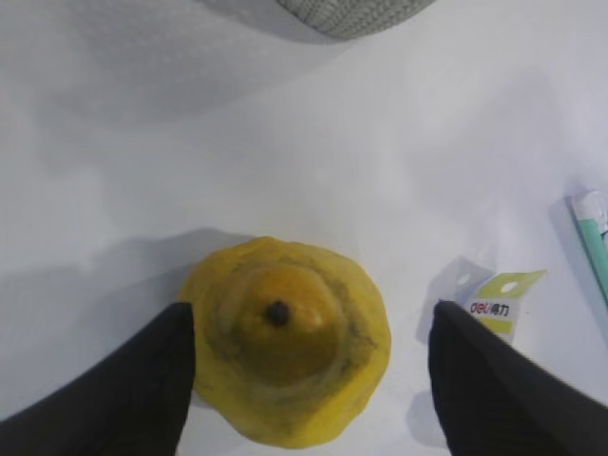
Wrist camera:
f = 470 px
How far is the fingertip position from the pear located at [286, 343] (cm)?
1.0 centimeters
